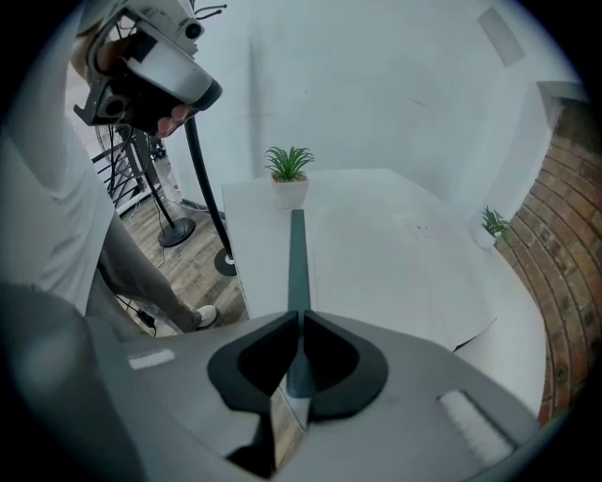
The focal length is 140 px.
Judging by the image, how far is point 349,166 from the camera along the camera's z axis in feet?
2.037

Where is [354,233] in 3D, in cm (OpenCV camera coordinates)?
(7.2, -0.9, 18.1)

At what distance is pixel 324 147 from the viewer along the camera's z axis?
0.612 meters

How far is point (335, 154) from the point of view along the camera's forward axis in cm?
61.6

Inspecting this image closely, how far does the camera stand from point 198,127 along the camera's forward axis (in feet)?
2.538

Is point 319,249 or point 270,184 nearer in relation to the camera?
point 319,249

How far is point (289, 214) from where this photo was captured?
0.214 metres

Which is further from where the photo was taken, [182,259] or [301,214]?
[182,259]

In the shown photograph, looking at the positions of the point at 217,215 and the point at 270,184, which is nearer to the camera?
the point at 270,184

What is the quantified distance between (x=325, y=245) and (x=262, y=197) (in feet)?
0.495

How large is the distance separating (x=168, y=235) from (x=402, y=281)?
1.706 meters

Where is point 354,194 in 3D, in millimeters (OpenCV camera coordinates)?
(111, -94, 274)

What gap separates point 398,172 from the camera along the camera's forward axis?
0.541 meters

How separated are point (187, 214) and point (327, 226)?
6.110 ft

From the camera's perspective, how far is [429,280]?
0.126 meters

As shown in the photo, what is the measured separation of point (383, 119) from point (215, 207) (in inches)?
36.59

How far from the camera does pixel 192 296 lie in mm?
804

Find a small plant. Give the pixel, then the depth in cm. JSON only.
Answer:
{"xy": [289, 170], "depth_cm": 18.9}
